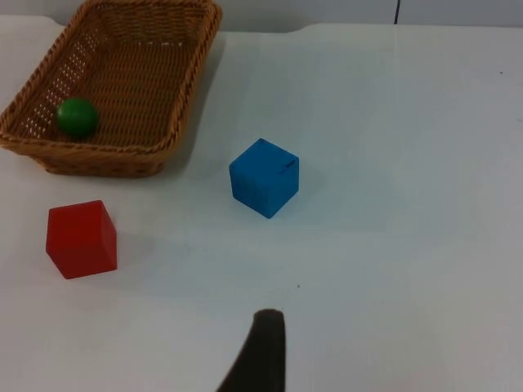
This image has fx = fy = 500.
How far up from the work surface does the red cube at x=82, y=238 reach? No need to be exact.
5 centimeters
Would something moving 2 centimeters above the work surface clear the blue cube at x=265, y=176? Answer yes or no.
No
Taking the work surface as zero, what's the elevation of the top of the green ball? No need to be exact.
5 centimeters
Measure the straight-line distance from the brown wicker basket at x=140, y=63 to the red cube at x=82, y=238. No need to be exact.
32 centimeters
